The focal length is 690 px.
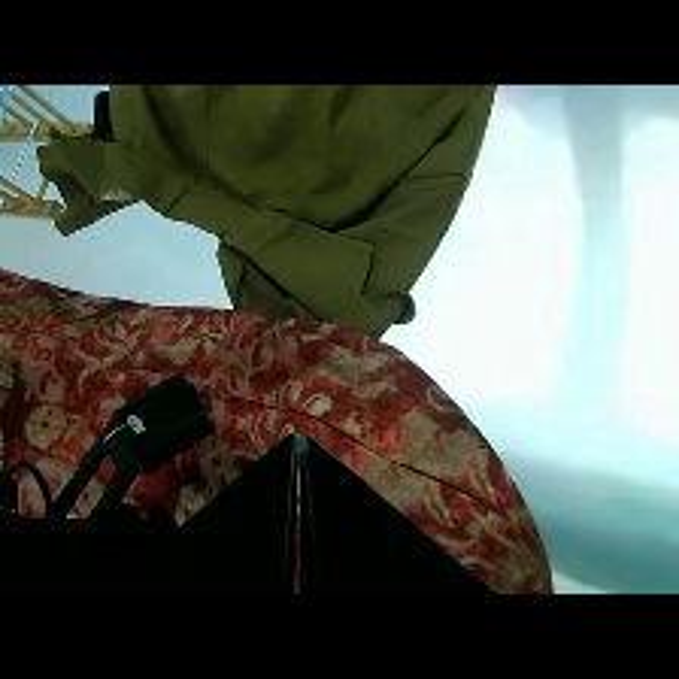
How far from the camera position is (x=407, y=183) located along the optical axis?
57.6 cm

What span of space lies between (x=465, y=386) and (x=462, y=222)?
13.8cm

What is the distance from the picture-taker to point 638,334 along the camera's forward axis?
1.507 ft

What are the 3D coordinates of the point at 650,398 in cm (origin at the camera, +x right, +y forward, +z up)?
(22.6, 44.3, -1.5)

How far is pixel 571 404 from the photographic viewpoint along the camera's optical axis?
0.464 metres

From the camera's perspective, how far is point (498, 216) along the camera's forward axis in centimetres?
53.8

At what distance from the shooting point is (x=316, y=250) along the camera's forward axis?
1.958 ft

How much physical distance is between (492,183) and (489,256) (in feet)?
0.214

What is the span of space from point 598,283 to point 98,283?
0.497 m

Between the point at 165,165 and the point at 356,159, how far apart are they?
219 millimetres

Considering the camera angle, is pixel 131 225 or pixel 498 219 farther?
pixel 131 225

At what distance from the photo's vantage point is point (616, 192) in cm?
50.0

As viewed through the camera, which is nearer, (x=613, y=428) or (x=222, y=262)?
(x=613, y=428)

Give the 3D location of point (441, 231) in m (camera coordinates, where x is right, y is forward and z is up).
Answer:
(0.118, 0.556, 0.115)

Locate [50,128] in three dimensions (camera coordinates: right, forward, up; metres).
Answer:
(-0.306, 0.874, 0.309)

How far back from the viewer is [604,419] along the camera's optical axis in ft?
1.480

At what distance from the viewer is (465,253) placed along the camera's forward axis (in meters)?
0.541

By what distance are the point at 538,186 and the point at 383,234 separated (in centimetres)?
12.4

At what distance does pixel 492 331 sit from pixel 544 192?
0.385 ft

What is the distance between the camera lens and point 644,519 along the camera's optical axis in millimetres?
420
